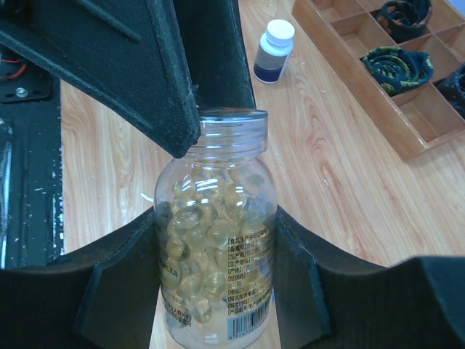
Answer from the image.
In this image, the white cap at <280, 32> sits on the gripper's right.
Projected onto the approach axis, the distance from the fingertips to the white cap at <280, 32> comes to 32.2 cm.
